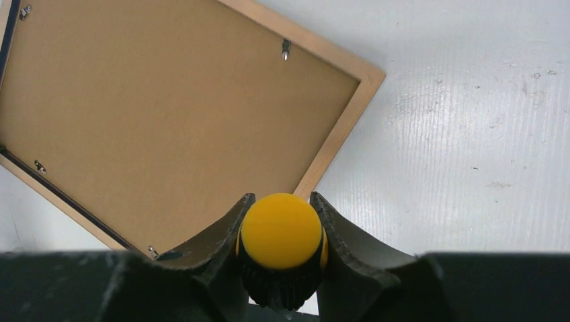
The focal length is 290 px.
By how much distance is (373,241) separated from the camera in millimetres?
82

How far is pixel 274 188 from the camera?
1.025ft

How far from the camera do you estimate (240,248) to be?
0.08 m

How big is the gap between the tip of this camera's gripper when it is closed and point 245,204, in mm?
33

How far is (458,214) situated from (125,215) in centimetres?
40.1

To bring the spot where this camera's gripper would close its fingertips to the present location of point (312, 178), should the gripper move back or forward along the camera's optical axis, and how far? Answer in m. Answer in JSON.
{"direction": "forward", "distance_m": 0.149}

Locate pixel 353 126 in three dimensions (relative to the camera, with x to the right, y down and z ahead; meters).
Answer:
(0.070, -0.031, 0.277)

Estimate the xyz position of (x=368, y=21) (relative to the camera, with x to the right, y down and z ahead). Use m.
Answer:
(0.078, -0.123, 0.257)

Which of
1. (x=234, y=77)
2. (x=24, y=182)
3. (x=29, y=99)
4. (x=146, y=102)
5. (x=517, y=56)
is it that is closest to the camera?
(x=517, y=56)

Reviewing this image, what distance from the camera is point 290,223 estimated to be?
9.3 centimetres

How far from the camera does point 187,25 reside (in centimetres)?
30.7

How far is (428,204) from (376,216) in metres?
0.05

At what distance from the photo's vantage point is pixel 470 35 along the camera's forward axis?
9.32 inches

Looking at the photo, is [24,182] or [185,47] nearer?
[185,47]

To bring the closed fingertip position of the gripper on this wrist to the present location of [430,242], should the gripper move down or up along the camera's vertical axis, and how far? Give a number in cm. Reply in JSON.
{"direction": "down", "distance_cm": 6.5}

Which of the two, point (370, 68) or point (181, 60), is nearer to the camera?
point (370, 68)

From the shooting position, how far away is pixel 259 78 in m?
0.29

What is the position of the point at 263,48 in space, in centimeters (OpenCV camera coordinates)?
(-1.7, -10.9, 28.6)

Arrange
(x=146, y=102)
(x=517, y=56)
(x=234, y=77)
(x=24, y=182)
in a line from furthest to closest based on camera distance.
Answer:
(x=24, y=182), (x=146, y=102), (x=234, y=77), (x=517, y=56)

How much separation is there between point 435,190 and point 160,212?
32.1cm

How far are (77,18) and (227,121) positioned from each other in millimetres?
231

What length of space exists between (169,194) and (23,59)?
0.28 metres

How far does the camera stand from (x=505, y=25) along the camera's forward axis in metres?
0.23

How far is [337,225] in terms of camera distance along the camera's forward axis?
0.315ft

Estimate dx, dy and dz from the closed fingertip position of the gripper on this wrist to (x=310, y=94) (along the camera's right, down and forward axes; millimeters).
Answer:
(31, -81, 132)

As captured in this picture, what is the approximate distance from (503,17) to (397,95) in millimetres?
97

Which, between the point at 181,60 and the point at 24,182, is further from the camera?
the point at 24,182
